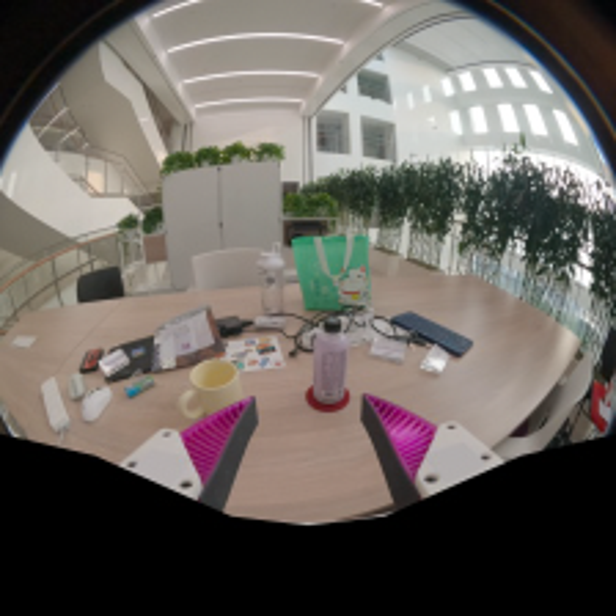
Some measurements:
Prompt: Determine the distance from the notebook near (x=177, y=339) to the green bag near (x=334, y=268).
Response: ~53.5 cm.

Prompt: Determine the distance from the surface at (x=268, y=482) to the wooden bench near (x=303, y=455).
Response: ~7.7 cm.

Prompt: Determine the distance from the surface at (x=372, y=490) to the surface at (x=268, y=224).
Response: ~290.9 cm.

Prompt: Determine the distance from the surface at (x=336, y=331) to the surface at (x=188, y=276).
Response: ~290.7 cm.

